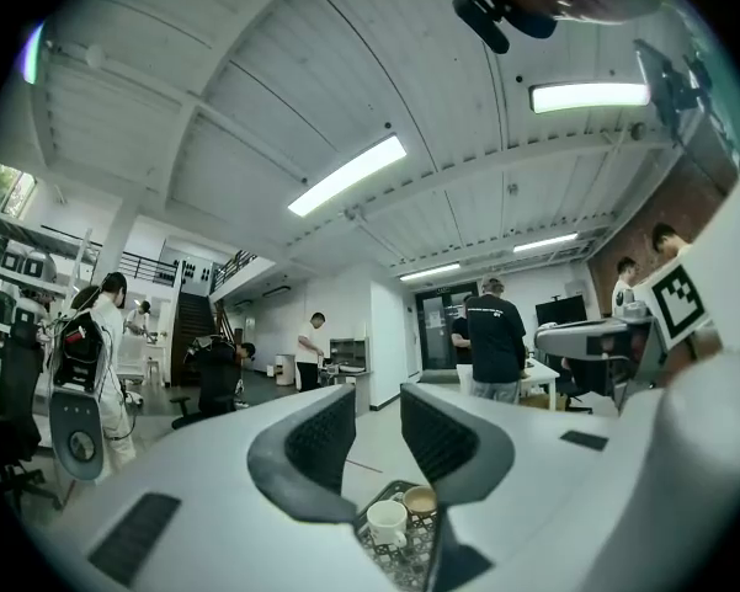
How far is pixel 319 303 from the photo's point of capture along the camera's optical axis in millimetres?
4194

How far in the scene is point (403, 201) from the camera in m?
1.930

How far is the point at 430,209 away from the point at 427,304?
3.359m

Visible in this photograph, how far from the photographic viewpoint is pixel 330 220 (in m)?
2.533

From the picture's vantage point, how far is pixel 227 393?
146.9cm

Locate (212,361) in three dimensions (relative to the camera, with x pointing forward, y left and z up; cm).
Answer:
(160.9, 169.6, -70.7)

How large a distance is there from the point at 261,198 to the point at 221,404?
2.294 metres

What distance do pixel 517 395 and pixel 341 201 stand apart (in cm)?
267.4

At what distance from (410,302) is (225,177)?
4.729 m

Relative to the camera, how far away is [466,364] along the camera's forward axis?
1.976 meters

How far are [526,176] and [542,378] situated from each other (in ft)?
7.322

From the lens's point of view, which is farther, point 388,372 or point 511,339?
point 388,372

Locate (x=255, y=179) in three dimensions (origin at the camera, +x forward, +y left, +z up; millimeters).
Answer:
(1674, 1284, 1288)

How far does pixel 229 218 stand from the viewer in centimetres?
222.1

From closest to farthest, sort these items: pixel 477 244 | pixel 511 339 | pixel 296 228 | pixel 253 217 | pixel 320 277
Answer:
pixel 511 339, pixel 253 217, pixel 296 228, pixel 477 244, pixel 320 277

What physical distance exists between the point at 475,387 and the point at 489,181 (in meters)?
2.229

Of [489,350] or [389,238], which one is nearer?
[489,350]

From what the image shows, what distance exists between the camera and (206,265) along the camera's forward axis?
6565mm

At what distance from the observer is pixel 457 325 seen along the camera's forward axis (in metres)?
2.103

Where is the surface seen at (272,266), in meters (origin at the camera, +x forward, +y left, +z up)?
(3.335, 1.874, 0.561)

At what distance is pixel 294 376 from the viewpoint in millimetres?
4053

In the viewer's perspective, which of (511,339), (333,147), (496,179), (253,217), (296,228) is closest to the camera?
(511,339)

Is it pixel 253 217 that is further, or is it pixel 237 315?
pixel 237 315
